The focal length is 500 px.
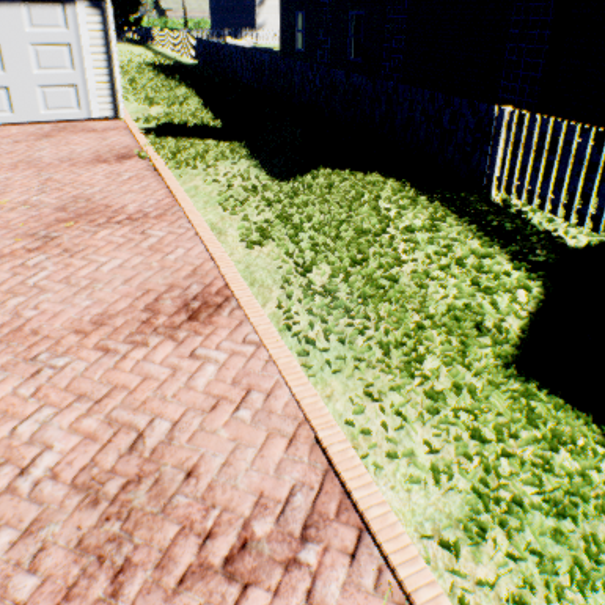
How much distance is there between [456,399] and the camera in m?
4.31

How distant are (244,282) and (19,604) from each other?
10.7 feet

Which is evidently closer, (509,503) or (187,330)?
(509,503)

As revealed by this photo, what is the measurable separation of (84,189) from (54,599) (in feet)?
20.6

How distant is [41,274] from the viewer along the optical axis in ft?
18.2

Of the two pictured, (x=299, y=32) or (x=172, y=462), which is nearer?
(x=172, y=462)

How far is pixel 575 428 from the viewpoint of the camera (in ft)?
13.6

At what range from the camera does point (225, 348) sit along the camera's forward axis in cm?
462

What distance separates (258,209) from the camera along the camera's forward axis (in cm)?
707

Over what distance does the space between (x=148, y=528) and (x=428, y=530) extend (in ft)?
5.66

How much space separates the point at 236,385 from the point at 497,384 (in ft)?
7.09

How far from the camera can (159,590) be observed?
3.02 metres

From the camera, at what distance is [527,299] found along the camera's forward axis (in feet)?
17.8

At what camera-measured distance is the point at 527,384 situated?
4.39 meters

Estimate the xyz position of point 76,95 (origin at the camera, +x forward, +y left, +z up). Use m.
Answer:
(11.46, 5.47, 5.05)

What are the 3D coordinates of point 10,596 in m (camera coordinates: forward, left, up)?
(2.95, 1.56, -1.53)

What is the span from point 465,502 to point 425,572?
629 mm

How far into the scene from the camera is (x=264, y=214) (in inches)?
277

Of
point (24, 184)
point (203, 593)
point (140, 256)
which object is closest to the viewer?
point (203, 593)

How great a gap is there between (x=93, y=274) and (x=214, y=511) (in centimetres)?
326

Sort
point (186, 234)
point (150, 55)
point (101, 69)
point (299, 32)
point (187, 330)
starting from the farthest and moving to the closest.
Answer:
point (150, 55), point (299, 32), point (101, 69), point (186, 234), point (187, 330)

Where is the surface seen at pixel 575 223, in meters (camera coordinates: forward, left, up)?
(6.37, -3.49, 1.04)

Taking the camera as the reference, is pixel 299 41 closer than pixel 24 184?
No
